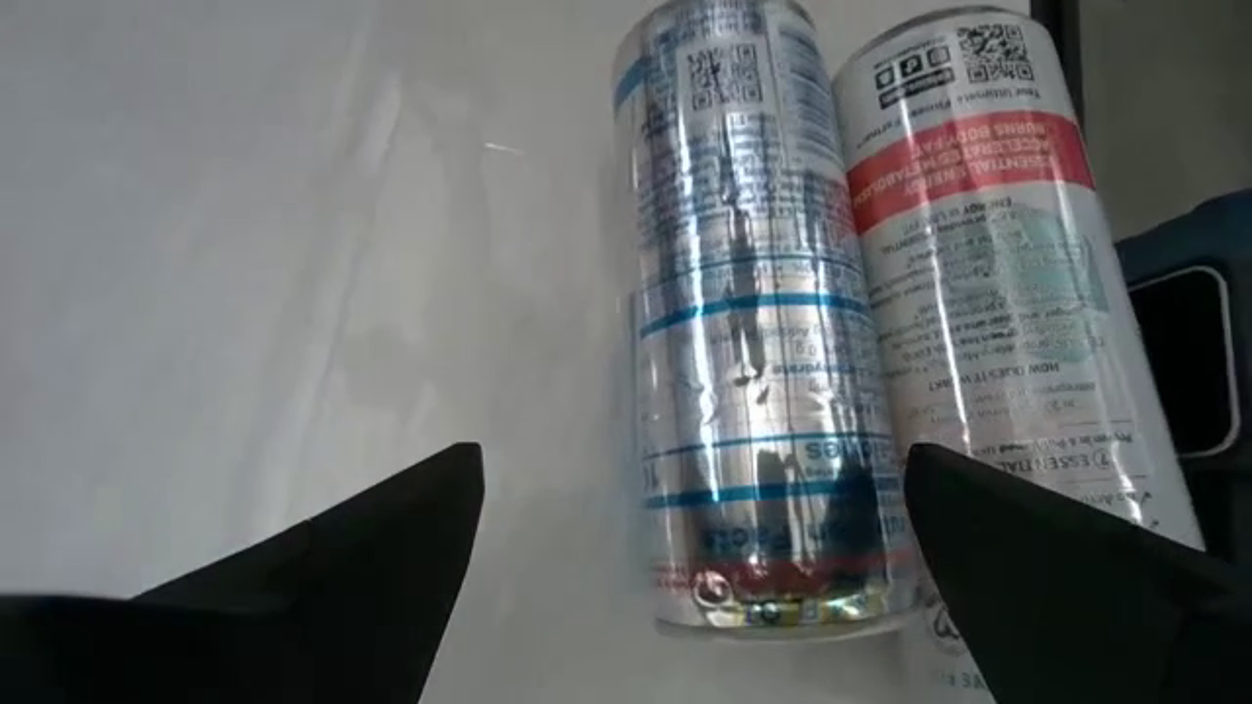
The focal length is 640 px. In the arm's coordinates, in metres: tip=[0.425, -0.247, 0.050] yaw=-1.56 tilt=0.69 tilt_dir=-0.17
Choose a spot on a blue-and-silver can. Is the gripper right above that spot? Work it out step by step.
Blue-and-silver can: at (754, 333)
Going straight down, the gripper lands at: (676, 478)
Offset right in the picture ≈ 0.013 m
Offset up in the picture ≈ 0.026 m
Picture right, in the arm's axes = (cos(yaw), sin(yaw)) = (cos(-1.56), sin(-1.56)) = (0.011, -1.000)
Picture up, in the arm's axes = (-sin(yaw), cos(yaw)) = (1.000, 0.011)
Move = offset right × picture right + offset up × picture up = 0.013 × (0.011, -1.000) + 0.026 × (1.000, 0.011) = (0.026, -0.013) m
Target = tip + move = (0.425, -0.247) + (0.026, -0.013) = (0.451, -0.260) m
Length of the move = √(0.026² + (-0.013)²) = 0.029 m
Lined up (within 0.02 m)? 0.029 ≥ 0.02, so no
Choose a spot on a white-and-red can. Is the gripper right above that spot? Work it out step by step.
White-and-red can: at (988, 294)
Going straight down, the gripper lands at: (676, 478)
Offset right in the picture ≈ 0.060 m
Offset up in the picture ≈ 0.035 m
Picture right, in the arm's axes = (cos(yaw), sin(yaw)) = (cos(-1.56), sin(-1.56)) = (0.011, -1.000)
Picture up, in the arm's axes = (-sin(yaw), cos(yaw)) = (1.000, 0.011)
Move = offset right × picture right + offset up × picture up = 0.060 × (0.011, -1.000) + 0.035 × (1.000, 0.011) = (0.036, -0.060) m
Target = tip + move = (0.425, -0.247) + (0.036, -0.060) = (0.461, -0.307) m
Length of the move = √(0.036² + (-0.060)²) = 0.070 m
Lined up (within 0.02 m)? 0.070 ≥ 0.02, so no
